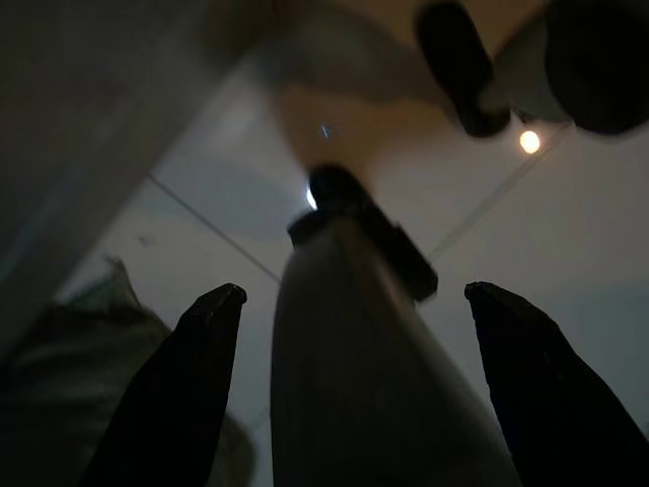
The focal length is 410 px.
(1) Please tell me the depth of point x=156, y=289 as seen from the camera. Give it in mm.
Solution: 644 millimetres
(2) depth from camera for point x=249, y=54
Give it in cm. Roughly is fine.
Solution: 55 centimetres
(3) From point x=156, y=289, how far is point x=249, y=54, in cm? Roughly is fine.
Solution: 38 centimetres
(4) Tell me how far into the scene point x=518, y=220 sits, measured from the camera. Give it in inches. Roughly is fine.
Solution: 26 inches
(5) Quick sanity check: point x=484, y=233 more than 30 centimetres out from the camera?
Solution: yes
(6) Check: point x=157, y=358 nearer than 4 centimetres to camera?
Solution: no
